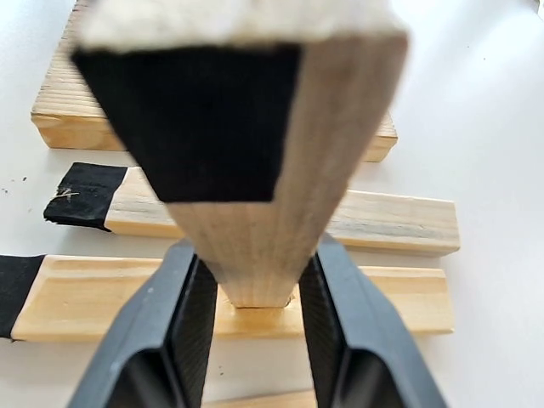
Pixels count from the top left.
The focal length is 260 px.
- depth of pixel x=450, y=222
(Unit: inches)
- 6.1 inches.
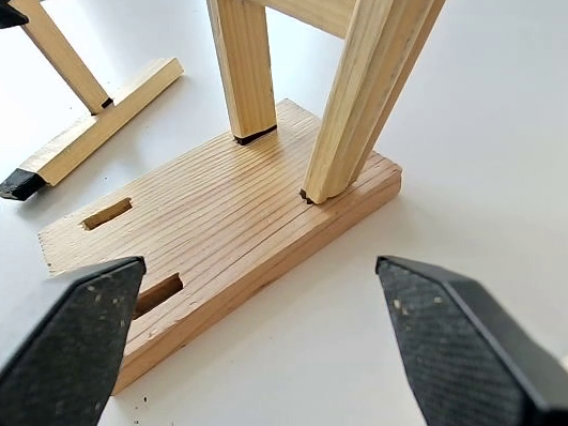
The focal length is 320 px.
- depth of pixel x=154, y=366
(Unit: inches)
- 7.0 inches.
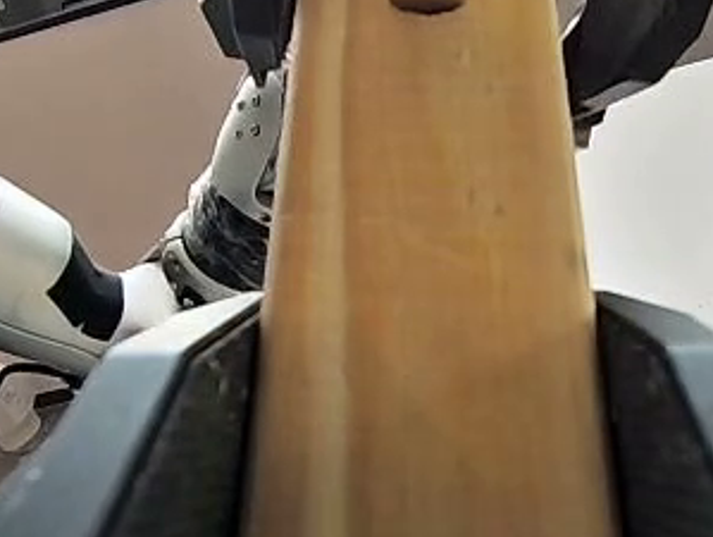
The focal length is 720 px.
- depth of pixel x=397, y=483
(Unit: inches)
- 3.1 inches.
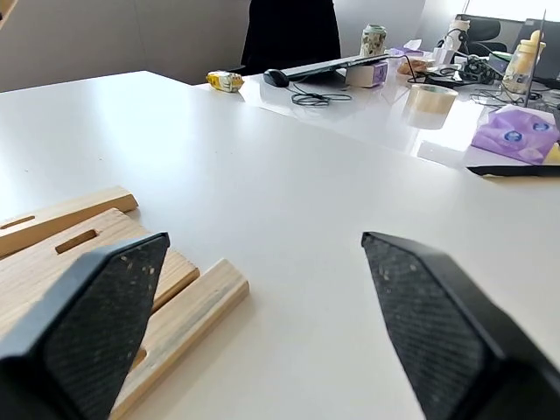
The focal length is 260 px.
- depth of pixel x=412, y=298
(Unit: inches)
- 2.7 inches.
